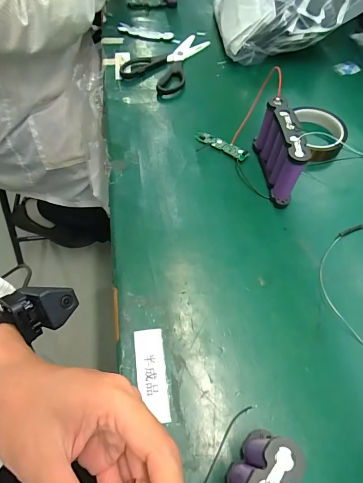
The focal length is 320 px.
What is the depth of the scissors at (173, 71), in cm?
55.5
